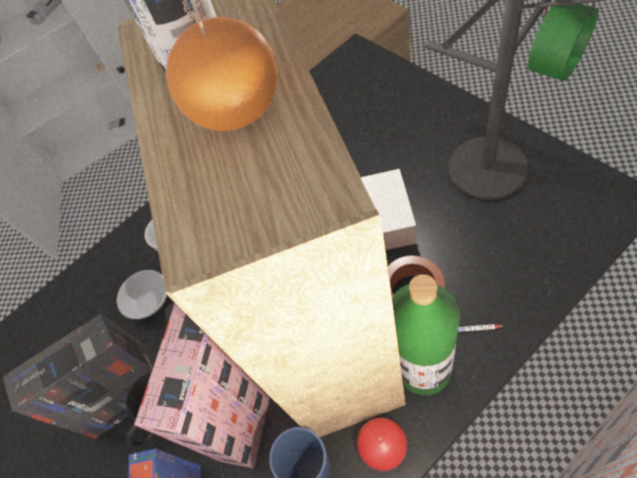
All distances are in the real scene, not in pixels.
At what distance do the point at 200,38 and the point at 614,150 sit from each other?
1.89 metres

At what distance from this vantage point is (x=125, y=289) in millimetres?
1000

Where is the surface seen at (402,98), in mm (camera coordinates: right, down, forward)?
(185, -311, 1157)

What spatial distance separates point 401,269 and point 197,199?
57.6 centimetres

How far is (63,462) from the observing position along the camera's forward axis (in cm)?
87.5

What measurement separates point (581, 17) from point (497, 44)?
171.6cm

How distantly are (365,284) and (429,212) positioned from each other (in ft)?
1.95

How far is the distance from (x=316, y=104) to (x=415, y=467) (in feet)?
1.95

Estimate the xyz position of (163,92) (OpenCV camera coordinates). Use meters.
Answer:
(-0.138, -0.131, 0.461)

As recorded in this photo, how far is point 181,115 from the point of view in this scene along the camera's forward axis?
442 mm

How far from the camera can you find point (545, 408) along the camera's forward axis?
148.8 centimetres

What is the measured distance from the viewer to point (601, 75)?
6.726 ft

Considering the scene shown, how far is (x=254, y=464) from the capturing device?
819 mm

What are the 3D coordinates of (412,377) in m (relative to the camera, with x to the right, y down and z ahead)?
(0.137, 0.202, 0.763)

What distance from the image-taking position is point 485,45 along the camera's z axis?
2241 mm

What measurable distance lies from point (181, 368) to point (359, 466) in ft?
1.15

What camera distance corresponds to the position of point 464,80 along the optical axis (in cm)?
216.1

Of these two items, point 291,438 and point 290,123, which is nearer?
point 290,123

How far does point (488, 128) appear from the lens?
0.92m
